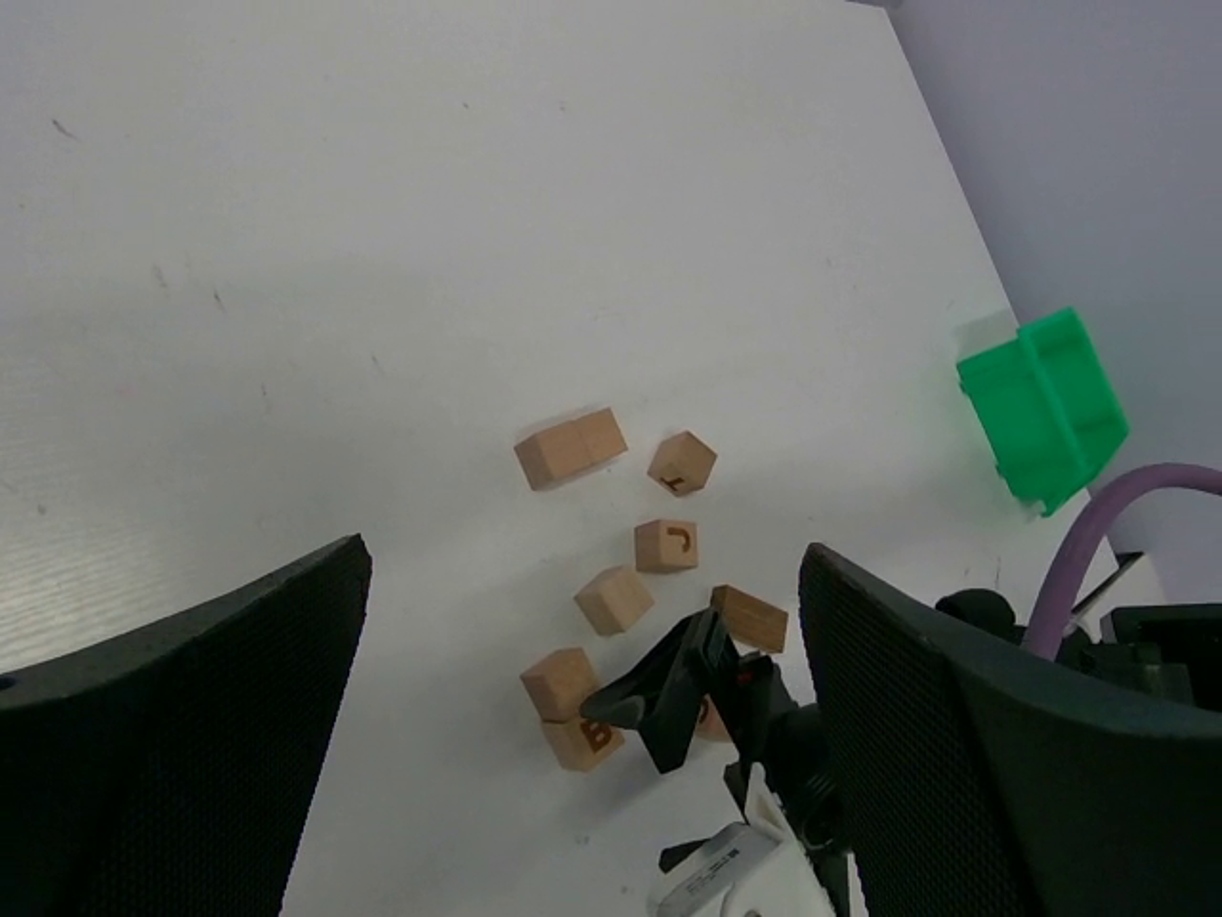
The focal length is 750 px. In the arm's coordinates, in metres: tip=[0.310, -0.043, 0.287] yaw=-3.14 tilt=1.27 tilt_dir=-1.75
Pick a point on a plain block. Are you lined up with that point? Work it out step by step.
Plain block: pixel (753, 621)
Going straight down, the gripper lands at: (323, 652)
Gap right in the picture ≈ 0.276 m
Gap up in the picture ≈ 0.037 m
Picture right, in the arm's axes = (cos(yaw), sin(yaw)) = (cos(-3.14), sin(-3.14)) = (-1.000, -0.002)
Picture up, in the arm's axes = (-sin(yaw), cos(yaw)) = (0.002, -1.000)
Move = gap right × picture right + gap up × picture up = 0.276 × (-1.000, -0.002) + 0.037 × (0.002, -1.000) = (-0.276, -0.038) m
New position = tip + move = (0.310, -0.043) + (-0.276, -0.038) = (0.034, -0.081) m
Length of the move = √((-0.276)² + (-0.038)²) = 0.279 m
Lined up (within 0.02 m)? 0.279 ≥ 0.02, so no
